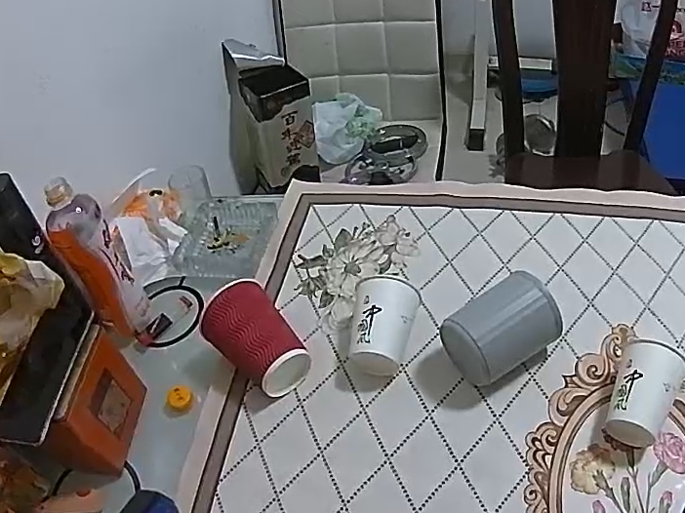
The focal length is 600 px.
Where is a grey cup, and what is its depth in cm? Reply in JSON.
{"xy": [513, 319], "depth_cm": 58.6}
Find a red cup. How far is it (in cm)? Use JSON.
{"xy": [242, 323], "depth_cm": 60.1}
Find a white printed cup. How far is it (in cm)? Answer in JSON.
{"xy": [655, 367], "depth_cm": 55.3}
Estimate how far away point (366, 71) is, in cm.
143.1
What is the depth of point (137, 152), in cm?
86.5
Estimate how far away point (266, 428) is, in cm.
60.8
